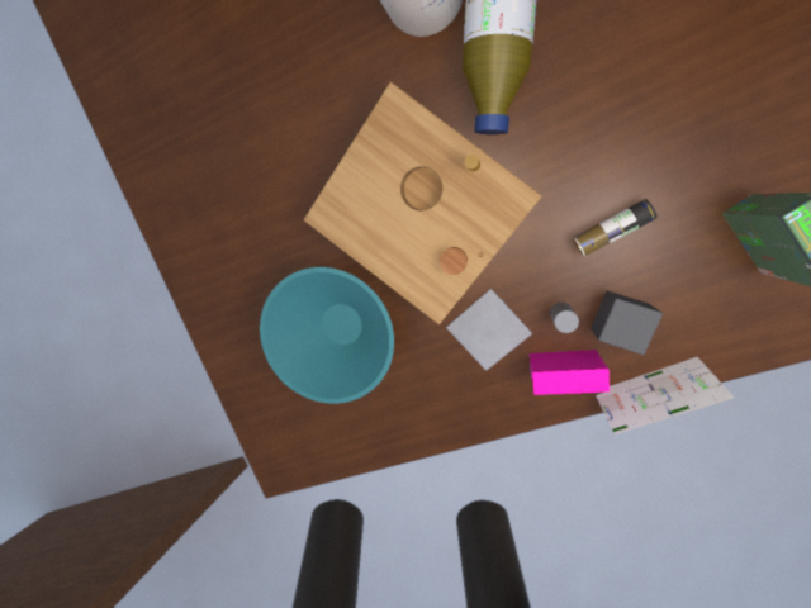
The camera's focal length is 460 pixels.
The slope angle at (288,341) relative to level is 49°.
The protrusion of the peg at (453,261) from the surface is 0.011 m.
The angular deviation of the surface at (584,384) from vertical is 90°.
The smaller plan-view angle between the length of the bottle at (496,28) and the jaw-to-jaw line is 89°.
